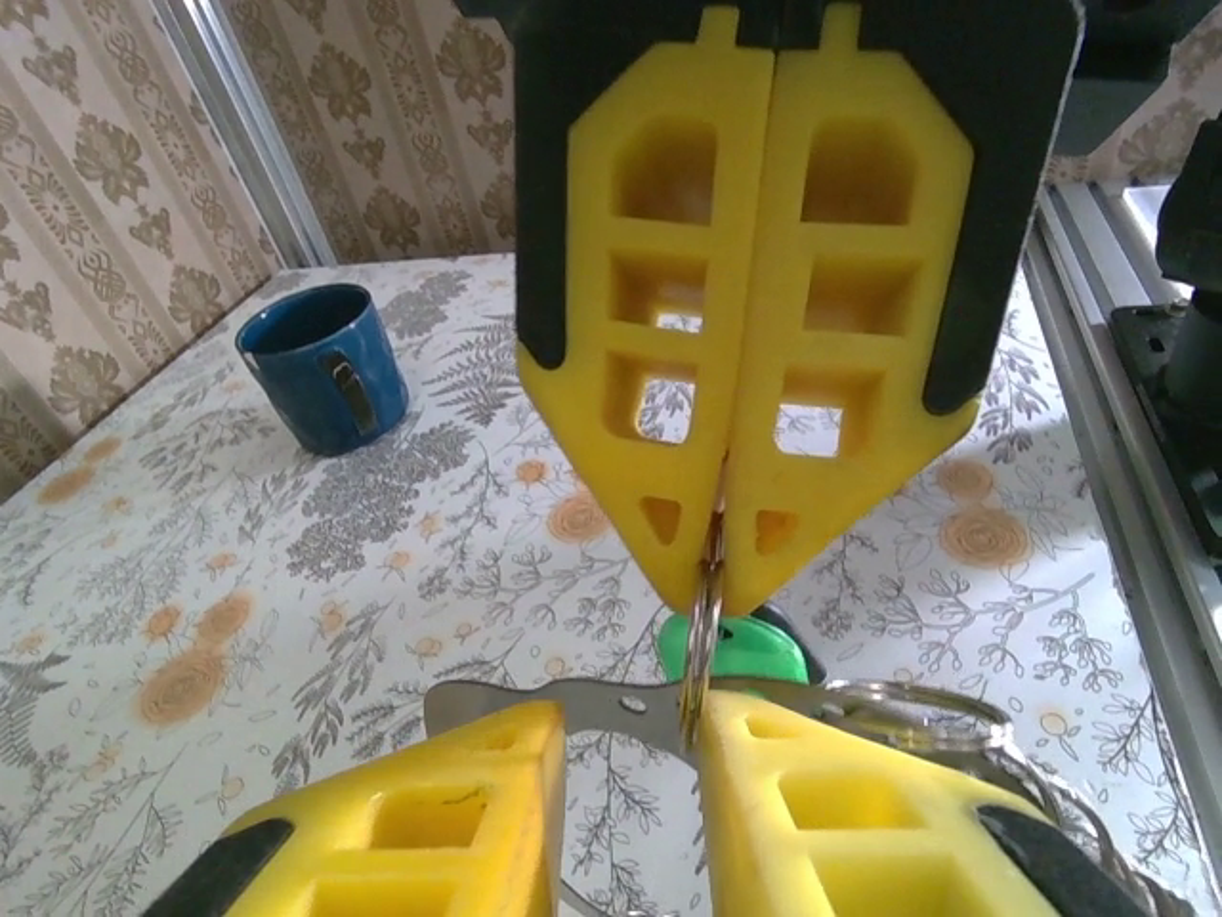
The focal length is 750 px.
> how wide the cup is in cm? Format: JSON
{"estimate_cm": 8.4}
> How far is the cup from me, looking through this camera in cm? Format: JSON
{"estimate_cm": 45.0}
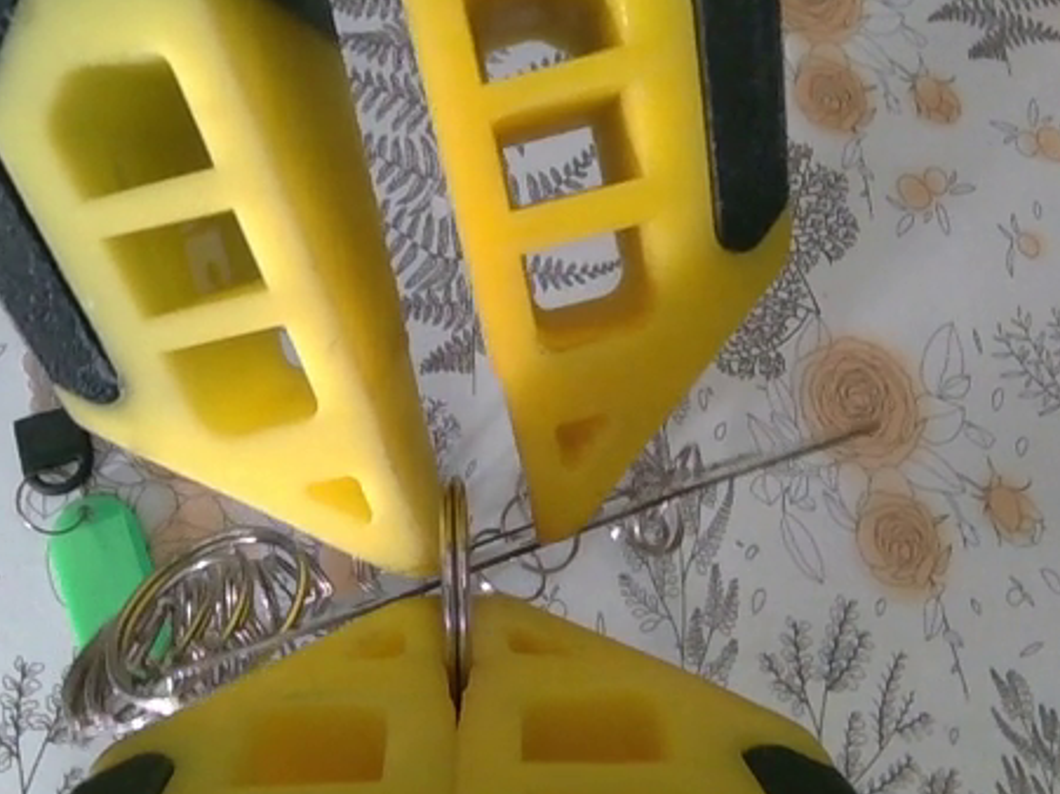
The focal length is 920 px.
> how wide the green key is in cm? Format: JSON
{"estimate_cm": 2.5}
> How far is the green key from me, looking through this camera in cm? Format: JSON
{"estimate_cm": 22.6}
